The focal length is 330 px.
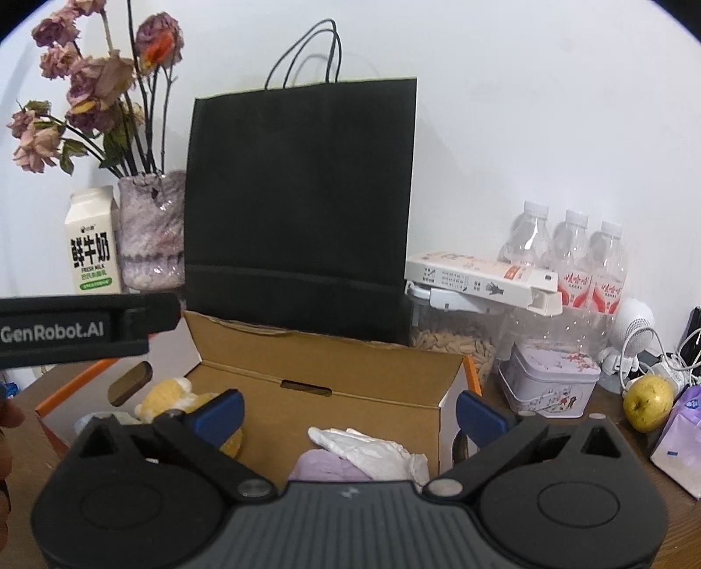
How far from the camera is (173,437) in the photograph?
0.070m

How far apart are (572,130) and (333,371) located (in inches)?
17.15

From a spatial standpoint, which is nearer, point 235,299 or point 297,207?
point 297,207

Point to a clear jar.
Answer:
(456,346)

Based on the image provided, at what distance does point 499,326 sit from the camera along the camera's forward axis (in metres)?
0.315

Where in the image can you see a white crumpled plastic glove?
[373, 451]

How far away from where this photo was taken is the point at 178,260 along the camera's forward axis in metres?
0.358

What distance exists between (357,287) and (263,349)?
0.124m

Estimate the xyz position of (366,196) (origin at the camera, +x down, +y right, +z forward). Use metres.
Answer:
(-0.108, 0.013, 0.282)

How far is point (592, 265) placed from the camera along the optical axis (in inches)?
13.38

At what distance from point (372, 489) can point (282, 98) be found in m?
0.336

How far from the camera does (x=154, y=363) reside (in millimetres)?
301

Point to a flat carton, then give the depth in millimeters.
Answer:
[482, 272], 288 millimeters

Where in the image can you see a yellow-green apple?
(649, 403)

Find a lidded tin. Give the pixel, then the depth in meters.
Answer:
[548, 381], 0.293 meters

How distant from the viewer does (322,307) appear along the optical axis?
330 millimetres

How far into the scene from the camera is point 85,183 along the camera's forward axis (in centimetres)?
45.0

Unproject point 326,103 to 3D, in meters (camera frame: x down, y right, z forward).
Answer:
(-0.200, -0.024, 0.261)

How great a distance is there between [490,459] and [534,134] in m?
0.421

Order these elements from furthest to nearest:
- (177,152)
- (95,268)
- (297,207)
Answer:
(177,152), (95,268), (297,207)

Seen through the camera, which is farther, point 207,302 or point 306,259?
point 207,302

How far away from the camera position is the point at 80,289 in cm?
32.4
